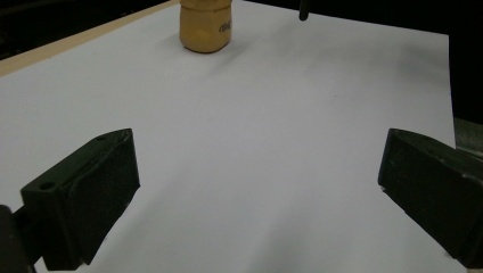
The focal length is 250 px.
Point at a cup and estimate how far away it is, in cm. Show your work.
Position in the image: (206, 26)
Edge pixels: (180, 26), (230, 26)
Size in the image = 230 - 180 = 50 px
Real size ≈ 7.2 cm
Depth = focal length * real size / size in the image = 250 * 7.2 / 50 = 36.0 cm
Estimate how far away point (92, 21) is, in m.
1.055
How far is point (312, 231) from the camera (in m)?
0.174
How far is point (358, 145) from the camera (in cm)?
23.8
